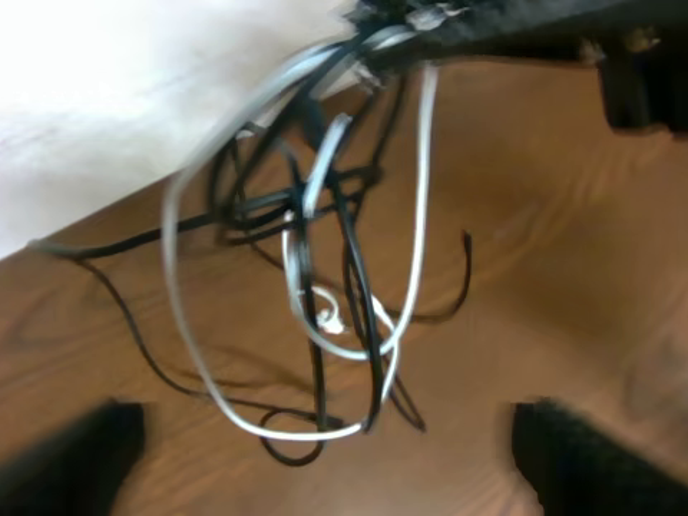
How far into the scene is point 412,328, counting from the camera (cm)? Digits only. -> 55.1
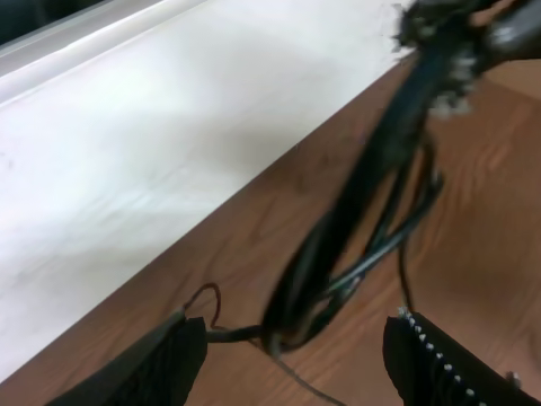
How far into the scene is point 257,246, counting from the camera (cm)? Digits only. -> 65.6
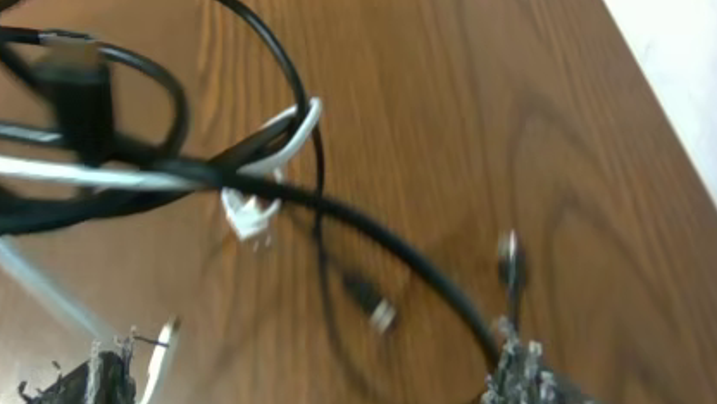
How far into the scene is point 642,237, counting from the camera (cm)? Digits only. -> 40.2
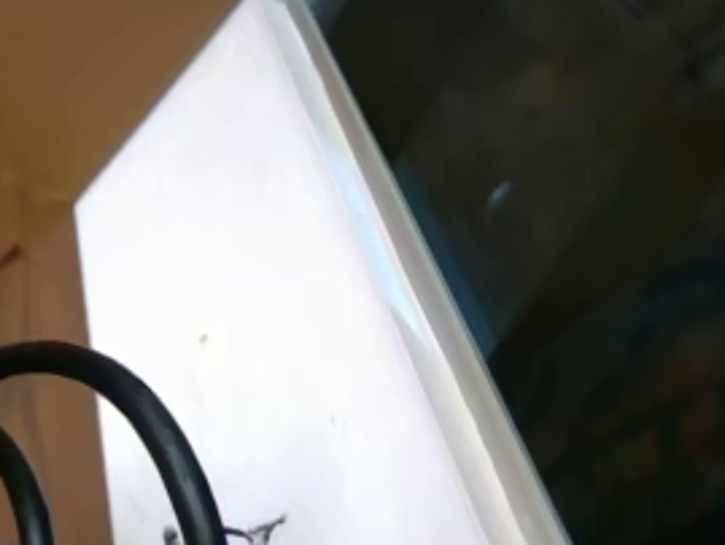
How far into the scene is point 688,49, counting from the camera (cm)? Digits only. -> 124.3
